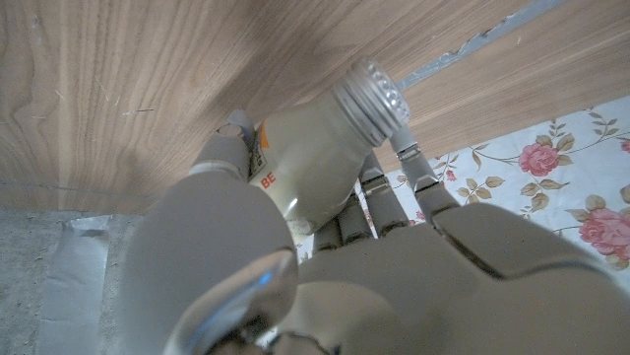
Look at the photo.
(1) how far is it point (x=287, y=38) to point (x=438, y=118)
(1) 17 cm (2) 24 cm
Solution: 2
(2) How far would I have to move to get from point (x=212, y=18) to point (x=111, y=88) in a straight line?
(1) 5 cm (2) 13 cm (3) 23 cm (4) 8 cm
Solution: 2
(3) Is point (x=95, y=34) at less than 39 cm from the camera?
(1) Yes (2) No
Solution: 1
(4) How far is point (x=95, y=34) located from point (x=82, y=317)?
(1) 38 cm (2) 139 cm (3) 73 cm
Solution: 3
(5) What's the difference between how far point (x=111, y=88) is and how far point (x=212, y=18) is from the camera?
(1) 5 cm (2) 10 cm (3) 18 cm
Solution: 1
